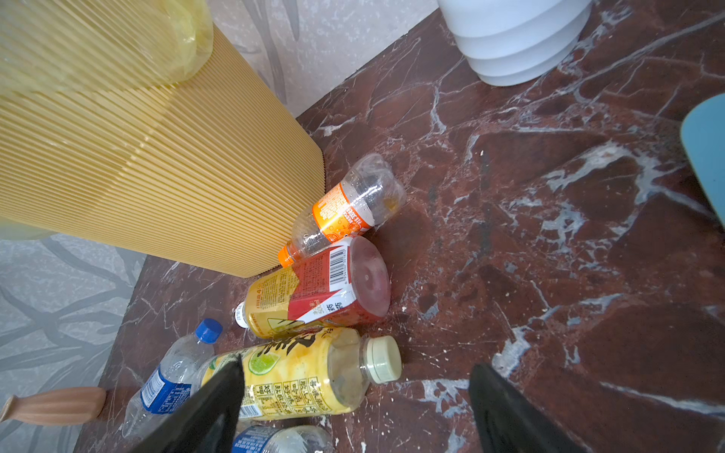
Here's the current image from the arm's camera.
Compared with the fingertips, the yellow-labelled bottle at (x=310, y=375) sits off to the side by 3.1 cm to the left.
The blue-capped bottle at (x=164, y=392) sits 36.2 cm from the gripper's fingertips.
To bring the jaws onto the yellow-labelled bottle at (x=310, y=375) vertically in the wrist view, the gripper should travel 9.5 cm down.
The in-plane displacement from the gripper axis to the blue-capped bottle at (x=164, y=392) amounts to 23.8 cm to the left and 23.3 cm down.
